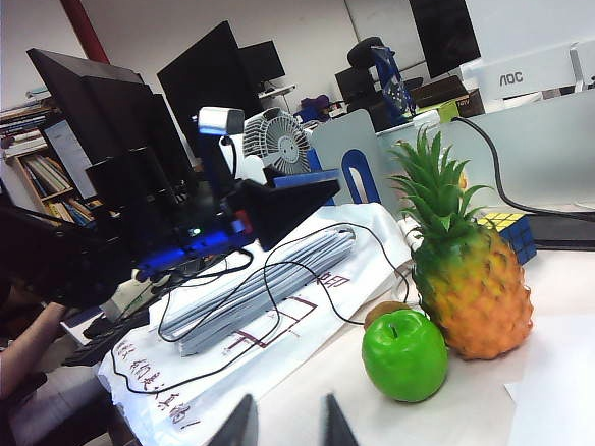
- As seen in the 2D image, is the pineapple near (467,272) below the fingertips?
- no
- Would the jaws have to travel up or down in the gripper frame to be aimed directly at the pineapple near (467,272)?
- down
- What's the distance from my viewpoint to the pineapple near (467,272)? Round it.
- 16 inches
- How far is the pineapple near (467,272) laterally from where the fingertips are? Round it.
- right 5 inches
